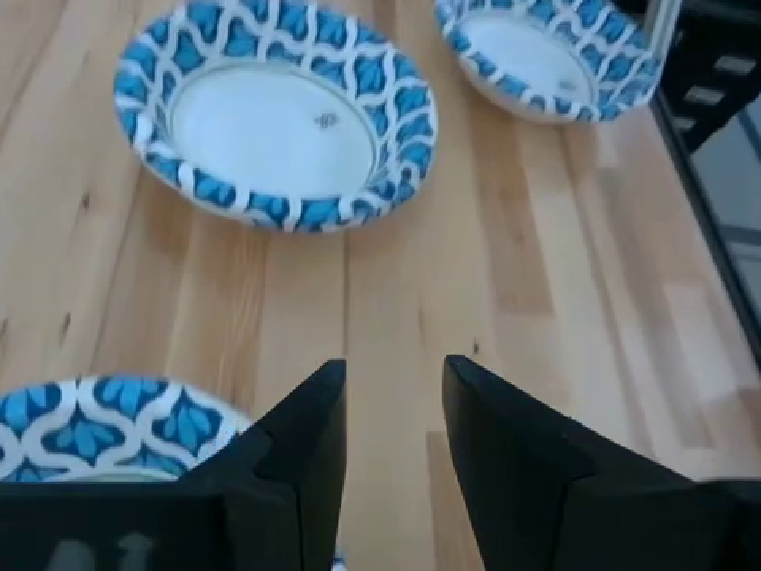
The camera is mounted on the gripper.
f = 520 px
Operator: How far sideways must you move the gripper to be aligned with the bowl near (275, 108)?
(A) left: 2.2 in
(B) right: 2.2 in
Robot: A
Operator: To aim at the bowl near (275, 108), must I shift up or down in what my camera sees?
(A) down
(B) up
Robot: B
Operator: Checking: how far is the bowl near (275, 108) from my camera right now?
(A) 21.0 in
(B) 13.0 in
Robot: B
